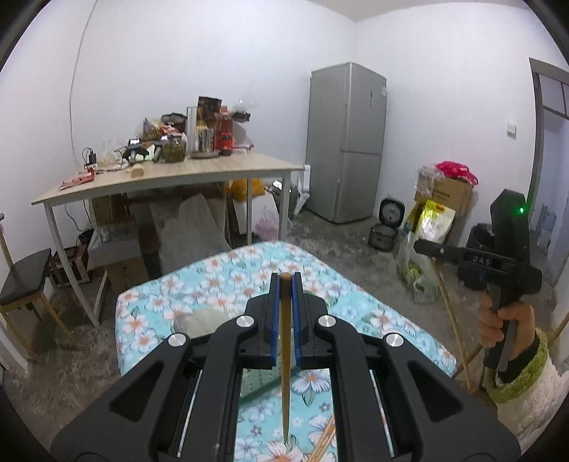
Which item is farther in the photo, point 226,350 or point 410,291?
point 410,291

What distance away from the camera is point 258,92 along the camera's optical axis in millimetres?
1909

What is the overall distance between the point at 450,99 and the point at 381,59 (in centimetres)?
101.1

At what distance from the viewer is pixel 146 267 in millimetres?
1093

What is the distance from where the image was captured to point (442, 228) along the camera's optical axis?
136.8 centimetres

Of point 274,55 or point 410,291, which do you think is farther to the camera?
point 274,55

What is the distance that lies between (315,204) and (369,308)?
1966mm

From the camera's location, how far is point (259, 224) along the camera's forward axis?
1737 millimetres

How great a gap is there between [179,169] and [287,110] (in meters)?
1.744

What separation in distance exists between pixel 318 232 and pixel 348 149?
2.741ft

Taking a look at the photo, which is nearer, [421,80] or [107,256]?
[107,256]

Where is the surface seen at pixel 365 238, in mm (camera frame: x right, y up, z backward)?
(747, -111, -1969)

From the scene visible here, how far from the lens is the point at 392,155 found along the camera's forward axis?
212.0cm

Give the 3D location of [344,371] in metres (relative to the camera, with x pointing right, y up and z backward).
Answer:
(0.018, -0.045, -0.056)

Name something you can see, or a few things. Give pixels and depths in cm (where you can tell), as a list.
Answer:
- darker chopstick (285, 355)
- floral-covered worktop (221, 281): 53.5 cm

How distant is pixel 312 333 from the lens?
80 millimetres

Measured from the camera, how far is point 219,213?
4.766 feet

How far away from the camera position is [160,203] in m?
1.320
